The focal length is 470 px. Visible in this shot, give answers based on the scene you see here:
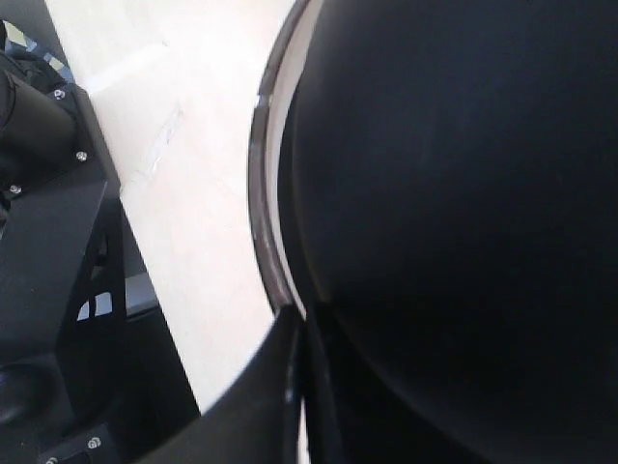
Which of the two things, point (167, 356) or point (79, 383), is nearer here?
point (79, 383)

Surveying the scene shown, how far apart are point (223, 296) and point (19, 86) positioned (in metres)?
0.248

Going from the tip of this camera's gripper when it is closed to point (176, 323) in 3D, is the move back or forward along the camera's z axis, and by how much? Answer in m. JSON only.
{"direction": "forward", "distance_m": 0.313}

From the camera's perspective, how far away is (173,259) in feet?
1.466

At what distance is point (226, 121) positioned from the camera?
47.2 centimetres

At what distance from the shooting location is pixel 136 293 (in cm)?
67.1

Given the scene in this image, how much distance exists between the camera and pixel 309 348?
3.83 inches

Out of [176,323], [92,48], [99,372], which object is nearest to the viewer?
[176,323]

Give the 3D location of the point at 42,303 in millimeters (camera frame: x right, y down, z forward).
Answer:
(-286, 98, 518)

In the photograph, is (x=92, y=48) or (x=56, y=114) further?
(x=92, y=48)

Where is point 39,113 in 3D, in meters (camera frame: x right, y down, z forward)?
(-0.238, -0.087, 0.425)

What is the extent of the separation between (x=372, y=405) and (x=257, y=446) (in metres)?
0.020

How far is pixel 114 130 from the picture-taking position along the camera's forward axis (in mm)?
486

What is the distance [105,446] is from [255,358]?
52.7 cm

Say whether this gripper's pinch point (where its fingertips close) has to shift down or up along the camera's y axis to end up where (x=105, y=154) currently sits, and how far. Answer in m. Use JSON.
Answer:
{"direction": "up", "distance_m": 0.089}

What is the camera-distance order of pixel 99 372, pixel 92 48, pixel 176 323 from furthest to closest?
1. pixel 99 372
2. pixel 92 48
3. pixel 176 323

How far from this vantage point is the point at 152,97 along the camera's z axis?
0.487m

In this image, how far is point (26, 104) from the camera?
410mm

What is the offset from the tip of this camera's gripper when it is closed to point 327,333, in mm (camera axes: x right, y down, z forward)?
(5, -7, -22)

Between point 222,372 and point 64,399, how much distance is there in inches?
8.97

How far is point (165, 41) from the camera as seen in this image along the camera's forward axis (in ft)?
1.639

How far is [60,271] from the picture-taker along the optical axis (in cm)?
50.4

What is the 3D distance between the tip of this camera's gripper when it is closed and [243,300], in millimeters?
318

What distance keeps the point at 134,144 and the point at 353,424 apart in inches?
18.05

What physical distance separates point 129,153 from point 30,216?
0.117m

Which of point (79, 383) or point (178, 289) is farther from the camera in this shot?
point (79, 383)

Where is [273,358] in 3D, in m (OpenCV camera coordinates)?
(-0.006, 0.027, 0.089)
